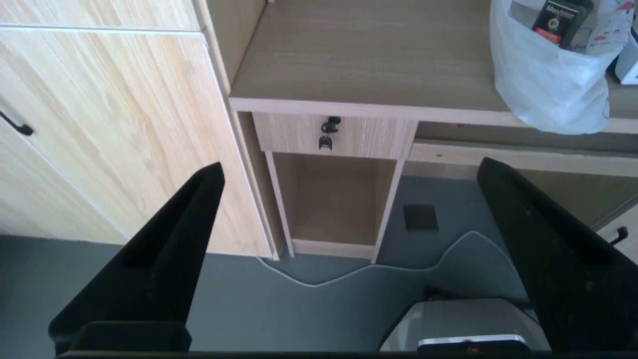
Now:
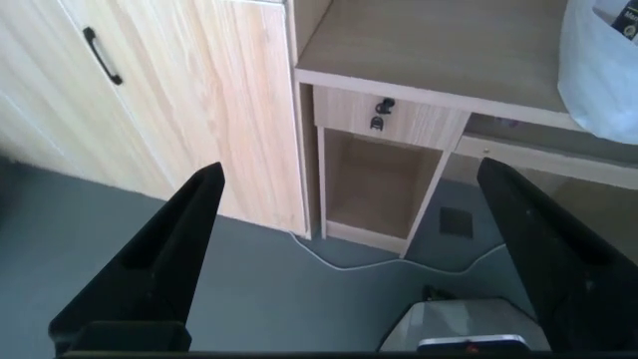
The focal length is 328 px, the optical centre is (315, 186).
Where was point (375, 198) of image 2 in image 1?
[338, 208]
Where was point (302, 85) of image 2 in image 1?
[240, 113]
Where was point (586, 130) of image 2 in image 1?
[530, 125]
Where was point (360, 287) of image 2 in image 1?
[336, 301]
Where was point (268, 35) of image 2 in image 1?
[192, 66]
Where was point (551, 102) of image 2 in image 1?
[492, 102]
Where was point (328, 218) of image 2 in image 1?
[293, 237]
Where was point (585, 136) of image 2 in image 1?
[530, 130]
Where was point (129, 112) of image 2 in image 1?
[50, 161]
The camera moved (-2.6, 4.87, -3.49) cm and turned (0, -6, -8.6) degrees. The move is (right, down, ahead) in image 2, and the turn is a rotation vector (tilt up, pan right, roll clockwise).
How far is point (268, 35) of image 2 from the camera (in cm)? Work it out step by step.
In image 1: (192, 66)
Lens distortion: small
With the camera's turn undone = (192, 66) rotated by (0, 6, 8.6) degrees = (248, 56)
Disparity in y = 56 - 35 = 21 px
Pixels from centre = 56 - 186 = -130 px
Depth = (focal length * move down - pixels from centre * move ahead) / disparity = (328 * 4.87 - (-130) * (-3.49)) / 21 = (1597.36 - 453.7) / 21 = 1143.66 / 21 = 54.5 cm
